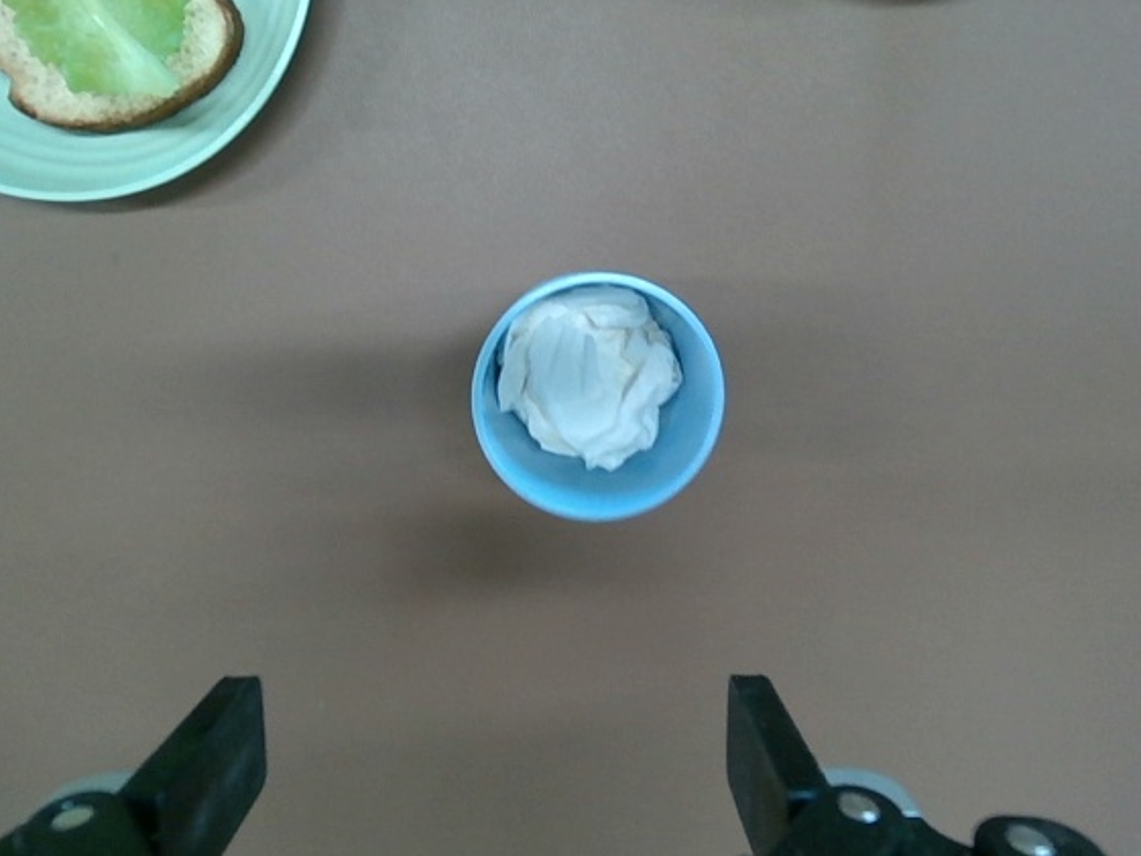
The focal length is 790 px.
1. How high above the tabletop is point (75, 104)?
approximately 19 millimetres
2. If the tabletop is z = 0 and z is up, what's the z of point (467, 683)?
approximately 0 millimetres
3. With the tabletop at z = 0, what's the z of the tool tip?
approximately 193 millimetres
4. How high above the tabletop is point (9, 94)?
approximately 19 millimetres
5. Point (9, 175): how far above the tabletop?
approximately 17 millimetres
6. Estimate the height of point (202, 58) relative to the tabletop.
approximately 19 millimetres
